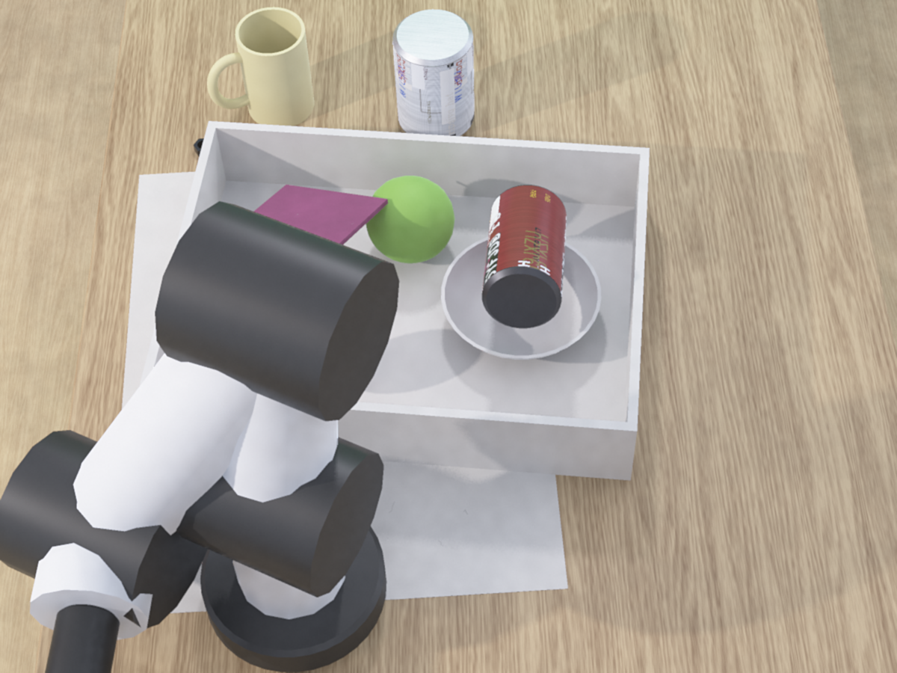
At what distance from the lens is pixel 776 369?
1.384 m

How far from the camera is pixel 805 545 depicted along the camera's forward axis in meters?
1.284

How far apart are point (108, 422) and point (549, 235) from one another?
40.6 cm

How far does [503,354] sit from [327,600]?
26.8 centimetres

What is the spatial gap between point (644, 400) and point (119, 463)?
479 millimetres

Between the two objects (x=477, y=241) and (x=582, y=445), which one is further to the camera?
(x=477, y=241)

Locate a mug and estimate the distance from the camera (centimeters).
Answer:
(271, 74), 150.4 centimeters

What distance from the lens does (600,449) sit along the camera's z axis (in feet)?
4.227

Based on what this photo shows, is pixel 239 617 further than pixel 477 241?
No

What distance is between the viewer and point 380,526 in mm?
1303

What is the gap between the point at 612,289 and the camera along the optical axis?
4.708ft

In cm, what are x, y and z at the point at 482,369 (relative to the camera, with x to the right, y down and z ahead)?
(2.9, 2.8, 138.8)

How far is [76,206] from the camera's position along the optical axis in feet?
8.057

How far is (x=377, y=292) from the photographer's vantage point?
3.340 ft

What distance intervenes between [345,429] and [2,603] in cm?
94.2

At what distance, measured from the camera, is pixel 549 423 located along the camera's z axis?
4.160ft

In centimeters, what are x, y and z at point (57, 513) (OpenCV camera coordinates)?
(-27.4, 12.4, 112.8)

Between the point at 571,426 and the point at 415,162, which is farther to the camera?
the point at 415,162
